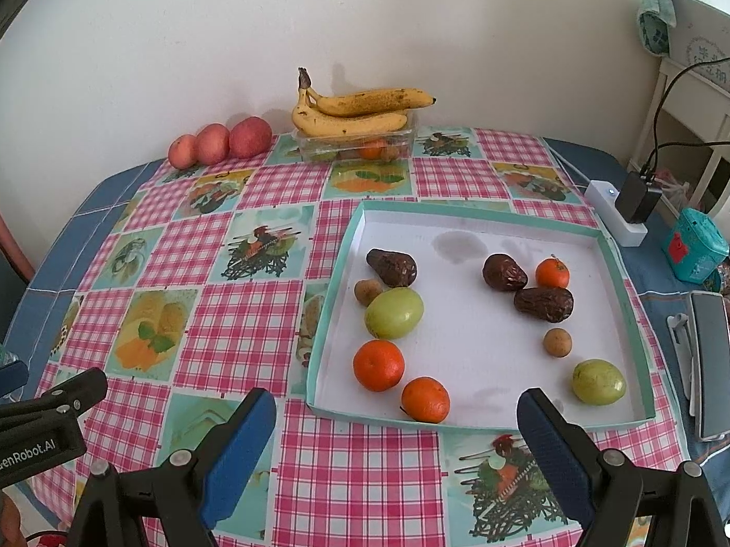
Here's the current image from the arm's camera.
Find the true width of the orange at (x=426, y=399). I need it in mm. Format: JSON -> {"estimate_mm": 35}
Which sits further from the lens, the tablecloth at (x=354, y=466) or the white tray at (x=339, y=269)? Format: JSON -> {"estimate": "white tray"}
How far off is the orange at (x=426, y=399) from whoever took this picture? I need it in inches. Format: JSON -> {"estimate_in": 8.3}
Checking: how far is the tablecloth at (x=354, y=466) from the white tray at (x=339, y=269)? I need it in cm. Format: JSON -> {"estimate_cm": 17.2}
